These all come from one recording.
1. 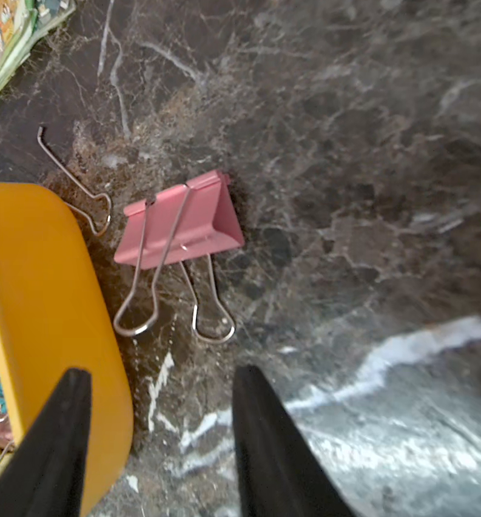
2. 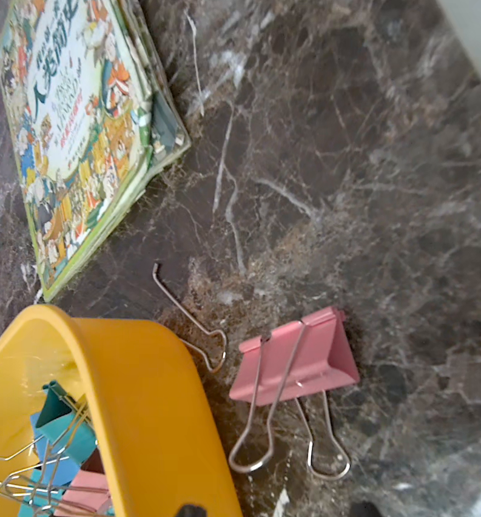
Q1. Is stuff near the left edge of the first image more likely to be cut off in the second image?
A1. no

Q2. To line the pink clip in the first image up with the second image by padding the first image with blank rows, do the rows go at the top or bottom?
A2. top

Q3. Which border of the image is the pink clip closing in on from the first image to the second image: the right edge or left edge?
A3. right edge

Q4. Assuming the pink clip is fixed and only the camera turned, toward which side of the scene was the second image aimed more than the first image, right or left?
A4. left

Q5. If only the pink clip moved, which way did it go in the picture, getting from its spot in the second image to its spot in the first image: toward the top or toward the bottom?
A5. toward the top

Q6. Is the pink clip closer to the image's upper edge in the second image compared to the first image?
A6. no

